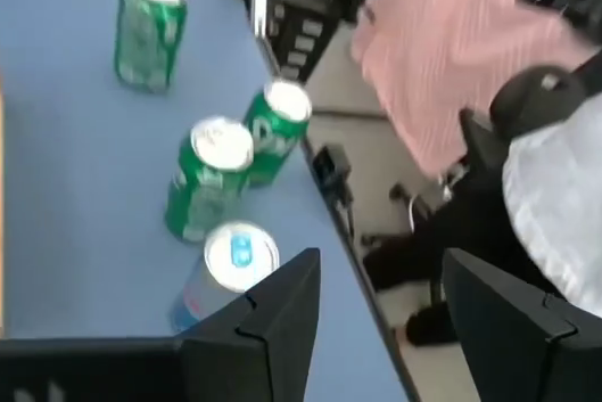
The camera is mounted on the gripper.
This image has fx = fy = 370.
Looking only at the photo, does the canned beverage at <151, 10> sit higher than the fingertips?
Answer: Yes.
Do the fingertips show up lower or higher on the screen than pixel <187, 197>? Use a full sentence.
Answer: In the photo, the fingertips appear lower than pixel <187, 197>.
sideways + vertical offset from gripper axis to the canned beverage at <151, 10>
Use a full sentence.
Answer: Aiming the tool tip at the canned beverage at <151, 10> without moving forward requires 21.1 centimetres left and 11.0 centimetres up.
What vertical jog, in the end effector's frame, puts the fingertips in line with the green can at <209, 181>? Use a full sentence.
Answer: The gripper's vertical error to the green can at <209, 181>, expressed in its own frame, is 3.6 centimetres down.
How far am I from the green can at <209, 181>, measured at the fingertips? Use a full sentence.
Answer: The gap from the gripper tips to the green can at <209, 181> is around 24.1 centimetres.
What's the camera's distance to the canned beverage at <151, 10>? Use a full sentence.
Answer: In camera coordinates, the canned beverage at <151, 10> has a depth of 37.0 centimetres.
